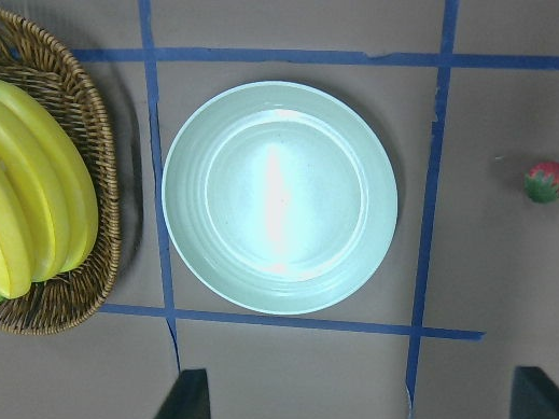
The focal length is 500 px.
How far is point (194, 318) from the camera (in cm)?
49.1
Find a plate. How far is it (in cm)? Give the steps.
Position in the image: (279, 198)
Opposite edges: (162, 197), (396, 197)
Apparent size = 396 - 162 = 234 px
Actual size ≈ 19.7 cm
Depth = focal length × actual size / apparent size = 500 × 19.7 / 234 = 42.1 cm
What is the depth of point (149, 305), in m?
0.49
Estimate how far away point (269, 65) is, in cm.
40.3
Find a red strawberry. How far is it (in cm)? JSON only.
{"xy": [545, 180], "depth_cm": 38.5}
